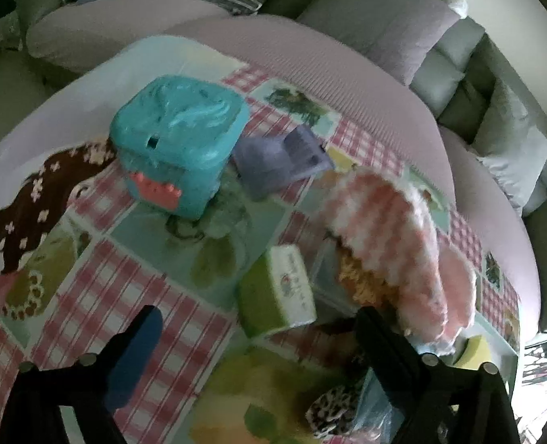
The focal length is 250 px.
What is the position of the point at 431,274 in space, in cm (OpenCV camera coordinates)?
(9.4, 2.9, 12.3)

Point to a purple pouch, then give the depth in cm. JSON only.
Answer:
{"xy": [282, 160], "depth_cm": 23.0}

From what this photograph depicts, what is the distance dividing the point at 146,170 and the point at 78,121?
0.526 ft

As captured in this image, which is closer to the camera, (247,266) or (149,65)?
(247,266)

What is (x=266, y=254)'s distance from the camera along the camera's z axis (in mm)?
135

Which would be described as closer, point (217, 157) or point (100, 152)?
point (217, 157)

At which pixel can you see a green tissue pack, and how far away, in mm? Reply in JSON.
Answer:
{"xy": [278, 291], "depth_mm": 124}

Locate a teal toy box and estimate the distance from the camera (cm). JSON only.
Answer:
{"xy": [181, 152], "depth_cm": 12.2}

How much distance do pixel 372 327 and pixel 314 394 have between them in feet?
0.365

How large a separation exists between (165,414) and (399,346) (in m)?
0.148

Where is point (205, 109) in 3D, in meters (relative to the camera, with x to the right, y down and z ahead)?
(-0.040, -0.069, 0.136)

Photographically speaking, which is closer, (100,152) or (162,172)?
(162,172)

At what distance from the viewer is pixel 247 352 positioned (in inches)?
6.13

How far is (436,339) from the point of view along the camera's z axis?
0.380 feet

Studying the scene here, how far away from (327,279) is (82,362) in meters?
0.130

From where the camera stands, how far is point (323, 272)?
142mm

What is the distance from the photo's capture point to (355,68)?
49.9cm

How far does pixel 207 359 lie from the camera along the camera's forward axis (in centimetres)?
14.5

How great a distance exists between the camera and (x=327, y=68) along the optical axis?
1.419ft

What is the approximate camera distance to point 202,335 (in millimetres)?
152
